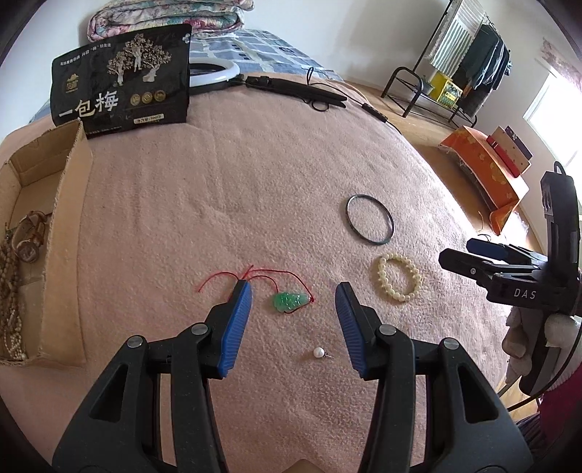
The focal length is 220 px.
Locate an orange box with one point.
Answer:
(487, 175)

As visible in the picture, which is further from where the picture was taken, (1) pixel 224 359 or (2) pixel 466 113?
(2) pixel 466 113

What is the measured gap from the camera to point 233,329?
0.267 ft

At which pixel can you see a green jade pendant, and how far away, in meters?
[289, 301], 0.179 meters

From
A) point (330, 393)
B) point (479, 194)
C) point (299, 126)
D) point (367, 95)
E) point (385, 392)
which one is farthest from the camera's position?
point (367, 95)

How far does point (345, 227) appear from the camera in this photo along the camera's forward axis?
240mm

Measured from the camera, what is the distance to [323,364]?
0.159m

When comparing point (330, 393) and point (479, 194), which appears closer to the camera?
point (330, 393)

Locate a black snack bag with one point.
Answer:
(124, 78)

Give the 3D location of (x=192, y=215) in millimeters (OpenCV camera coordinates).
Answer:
(-95, -13, 201)

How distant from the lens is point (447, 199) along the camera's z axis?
35.0 centimetres

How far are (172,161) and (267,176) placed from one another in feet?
0.383

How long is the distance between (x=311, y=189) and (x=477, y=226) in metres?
1.275

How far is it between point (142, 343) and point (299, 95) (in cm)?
46.4

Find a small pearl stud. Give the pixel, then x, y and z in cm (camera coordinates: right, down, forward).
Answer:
(319, 352), at (2.2, 9.8, 16.0)

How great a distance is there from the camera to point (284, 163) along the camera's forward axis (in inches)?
10.68

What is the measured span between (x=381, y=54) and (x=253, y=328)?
222.4cm

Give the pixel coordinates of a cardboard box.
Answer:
(62,233)

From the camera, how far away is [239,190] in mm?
232

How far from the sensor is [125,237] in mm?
167

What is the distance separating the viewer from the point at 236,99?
13.50 inches

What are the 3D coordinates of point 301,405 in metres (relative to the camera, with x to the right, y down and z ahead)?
(0.007, 0.138, 0.136)
